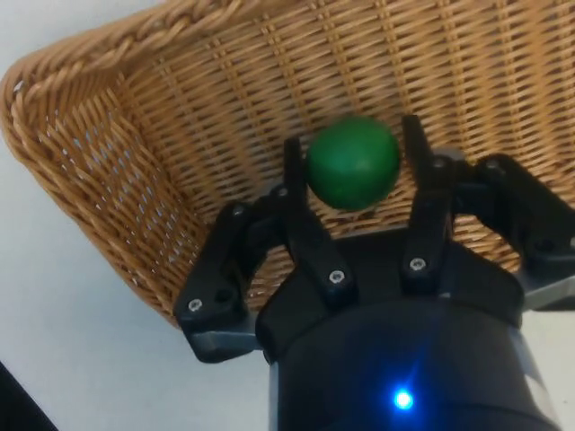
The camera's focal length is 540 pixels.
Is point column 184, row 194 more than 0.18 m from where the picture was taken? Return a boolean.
true
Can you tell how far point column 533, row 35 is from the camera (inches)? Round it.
~10 in
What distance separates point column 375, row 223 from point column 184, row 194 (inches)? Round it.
~4 in
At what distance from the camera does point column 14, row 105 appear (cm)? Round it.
~22 cm
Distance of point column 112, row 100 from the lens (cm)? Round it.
~27 cm
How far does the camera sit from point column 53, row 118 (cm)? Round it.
~24 cm
